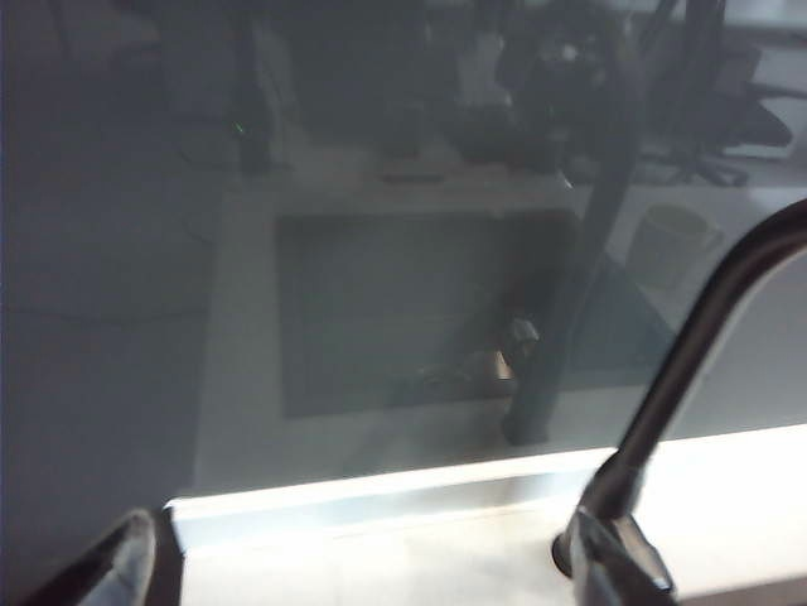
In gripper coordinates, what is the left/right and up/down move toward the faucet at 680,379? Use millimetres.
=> Right: 164 mm and down: 124 mm
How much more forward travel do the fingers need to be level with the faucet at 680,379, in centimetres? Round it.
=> About 21 cm
